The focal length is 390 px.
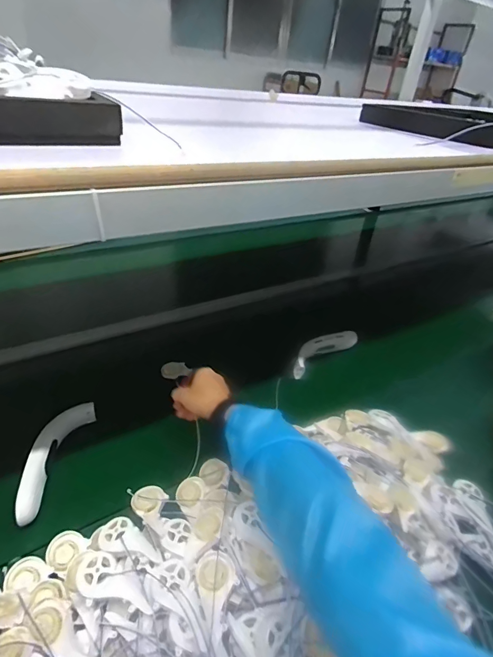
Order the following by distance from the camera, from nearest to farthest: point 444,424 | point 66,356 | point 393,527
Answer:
point 393,527 < point 444,424 < point 66,356

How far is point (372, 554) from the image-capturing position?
1.056 ft

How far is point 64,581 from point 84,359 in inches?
45.17

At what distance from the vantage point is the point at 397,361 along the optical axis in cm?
113.3

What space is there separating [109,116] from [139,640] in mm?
519

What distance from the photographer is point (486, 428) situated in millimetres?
790

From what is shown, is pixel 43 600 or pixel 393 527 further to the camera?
pixel 393 527

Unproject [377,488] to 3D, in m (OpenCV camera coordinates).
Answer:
(0.190, 0.232, 0.561)

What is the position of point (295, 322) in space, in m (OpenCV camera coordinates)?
(0.289, -0.036, 2.283)

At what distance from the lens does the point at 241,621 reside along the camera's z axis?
1.378 ft

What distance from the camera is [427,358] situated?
41.87 inches

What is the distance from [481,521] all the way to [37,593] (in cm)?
59.8

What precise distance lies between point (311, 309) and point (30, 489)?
71.51 inches

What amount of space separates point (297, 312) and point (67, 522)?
74.04 inches

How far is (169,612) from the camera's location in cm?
41.2

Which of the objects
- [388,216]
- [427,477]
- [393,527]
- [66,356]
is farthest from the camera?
[388,216]

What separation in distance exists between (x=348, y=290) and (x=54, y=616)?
6.283 ft

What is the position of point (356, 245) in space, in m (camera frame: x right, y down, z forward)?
(0.520, -0.395, 1.828)

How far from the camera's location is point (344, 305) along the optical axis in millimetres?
2095

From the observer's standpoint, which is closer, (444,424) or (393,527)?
(393,527)

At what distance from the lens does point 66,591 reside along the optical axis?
1.432 ft

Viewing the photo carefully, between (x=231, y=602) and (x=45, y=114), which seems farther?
(x=231, y=602)

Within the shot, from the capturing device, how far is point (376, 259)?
74.77 inches
